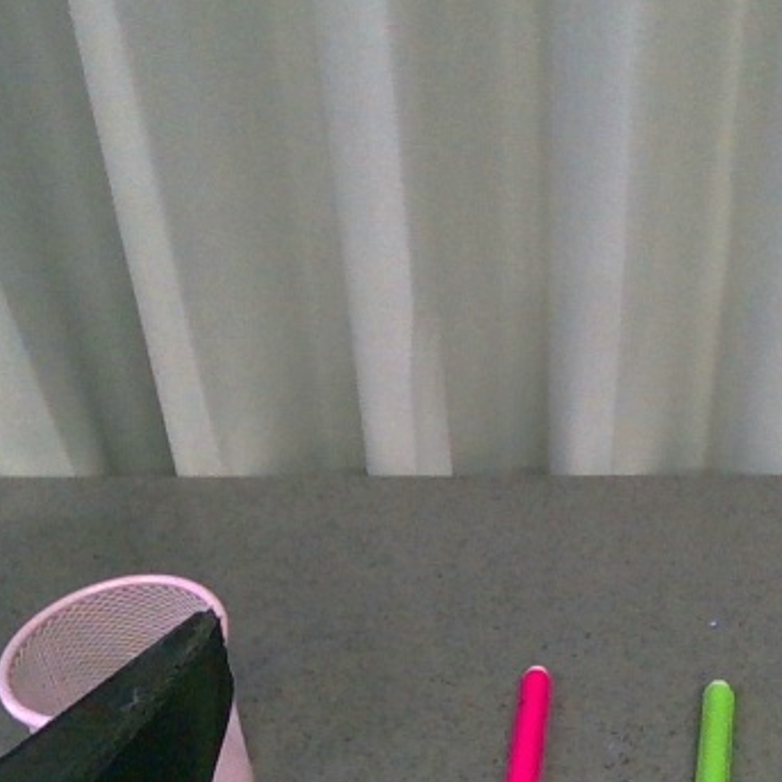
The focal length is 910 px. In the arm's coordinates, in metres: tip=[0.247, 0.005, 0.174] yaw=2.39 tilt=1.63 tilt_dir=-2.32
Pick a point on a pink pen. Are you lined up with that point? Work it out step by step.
Pink pen: pixel (523, 769)
Going straight down, the gripper lands: below the image
Gap right in the image ≈ -0.011 m
Gap up in the image ≈ 0.227 m
Image right, in the arm's axes = (cos(yaw), sin(yaw)) = (cos(2.39), sin(2.39)) = (-0.731, 0.683)
Image up, in the arm's axes = (-sin(yaw), cos(yaw)) = (-0.683, -0.731)
Move = gap right · image right + gap up · image up = -0.011 · (-0.731, 0.683) + 0.227 · (-0.683, -0.731) = (-0.147, -0.173) m
Target = tip + move = (0.247, 0.005) + (-0.147, -0.173) = (0.100, -0.168) m
Distance to move = √((-0.147)² + (-0.173)²) = 0.227 m
Lined up (within 0.02 m)? 0.227 ≥ 0.02, so no
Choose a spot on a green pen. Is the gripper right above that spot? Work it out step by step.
Green pen: pixel (717, 730)
Going straight down, the gripper lands: below the image
Gap right in the image ≈ 0.083 m
Gap up in the image ≈ 0.250 m
Image right, in the arm's axes = (cos(yaw), sin(yaw)) = (cos(2.39), sin(2.39)) = (-0.731, 0.683)
Image up, in the arm's axes = (-sin(yaw), cos(yaw)) = (-0.683, -0.731)
Move = gap right · image right + gap up · image up = 0.083 · (-0.731, 0.683) + 0.250 · (-0.683, -0.731) = (-0.231, -0.126) m
Target = tip + move = (0.247, 0.005) + (-0.231, -0.126) = (0.016, -0.121) m
Distance to move = √((-0.231)² + (-0.126)²) = 0.263 m
Lined up (within 0.02 m)? 0.263 ≥ 0.02, so no
